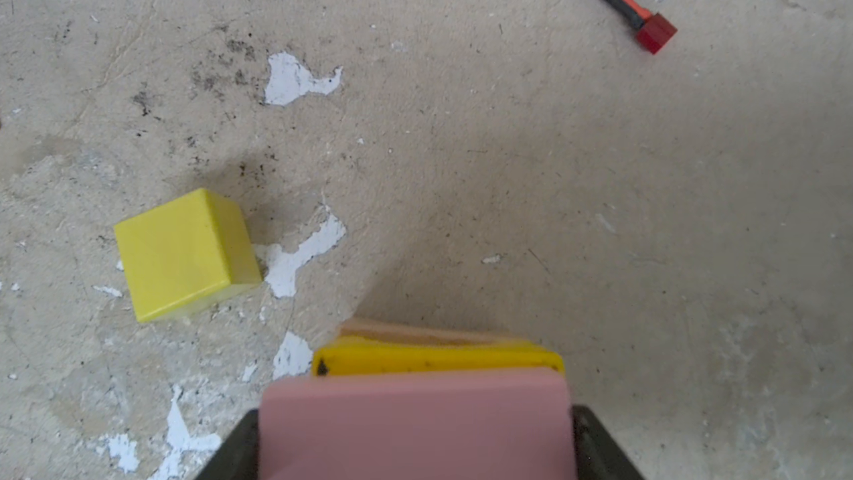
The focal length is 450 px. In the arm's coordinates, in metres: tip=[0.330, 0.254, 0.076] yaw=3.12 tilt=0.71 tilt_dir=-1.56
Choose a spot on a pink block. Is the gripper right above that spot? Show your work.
Pink block: pixel (418, 471)
Where the gripper would land: (406, 438)
Offset right in the image ≈ 0.002 m
Offset up in the image ≈ -0.003 m
Image right, in the arm's axes = (cos(yaw), sin(yaw)) = (cos(3.12), sin(3.12)) = (-1.000, 0.022)
Image up, in the arm's axes = (-sin(yaw), cos(yaw)) = (-0.022, -1.000)
Move = offset right · image right + offset up · image up = 0.002 · (-1.000, 0.022) + (-0.003) · (-0.022, -1.000) = (-0.002, 0.003) m
Goal = tip + move = (0.330, 0.254) + (-0.002, 0.003) = (0.328, 0.257) m
Length of the move = √((-0.002)² + 0.003²) = 0.004 m
Lined up (within 0.02 m)? 0.004 < 0.02, so yes
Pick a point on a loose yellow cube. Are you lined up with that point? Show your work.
Loose yellow cube: pixel (183, 256)
Where the gripper would land: (406, 438)
Offset right in the image ≈ -0.069 m
Offset up in the image ≈ 0.039 m
Image right, in the arm's axes = (cos(yaw), sin(yaw)) = (cos(3.12), sin(3.12)) = (-1.000, 0.022)
Image up, in the arm's axes = (-sin(yaw), cos(yaw)) = (-0.022, -1.000)
Move = offset right · image right + offset up · image up = -0.069 · (-1.000, 0.022) + 0.039 · (-0.022, -1.000) = (0.068, -0.041) m
Goal = tip + move = (0.330, 0.254) + (0.068, -0.041) = (0.398, 0.213) m
Length of the move = √(0.068² + (-0.041)²) = 0.079 m
Lined up (within 0.02 m)? 0.079 ≥ 0.02, so no
